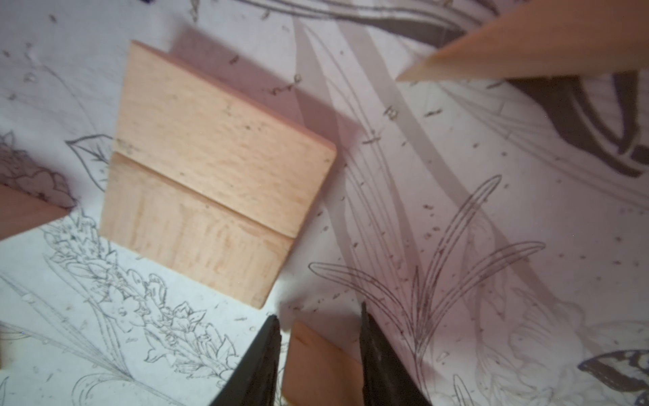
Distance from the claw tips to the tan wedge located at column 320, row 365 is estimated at 12 millimeters.
